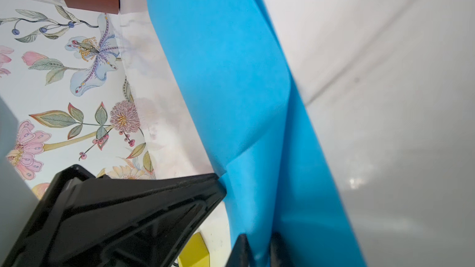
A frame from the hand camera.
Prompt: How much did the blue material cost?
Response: The photo can't show what the blue material cost.

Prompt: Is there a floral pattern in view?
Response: Yes, on the left side.

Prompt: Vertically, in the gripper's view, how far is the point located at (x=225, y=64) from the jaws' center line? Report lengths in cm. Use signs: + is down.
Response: -7.2

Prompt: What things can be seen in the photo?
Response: A black gripper, a folded strip of blue material, a pale surface, a flower-patterned area, something yellow at the bottom and a reddish-brown object at the top.

